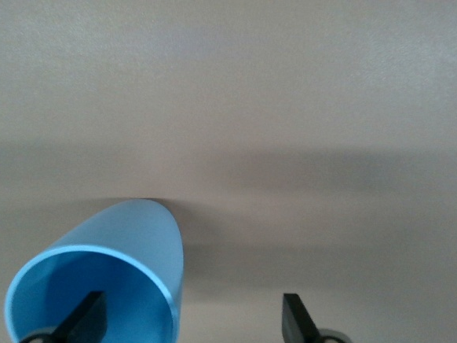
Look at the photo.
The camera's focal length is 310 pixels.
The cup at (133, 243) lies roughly 4.9 centimetres from the fingertips.
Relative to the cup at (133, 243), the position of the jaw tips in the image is lower.
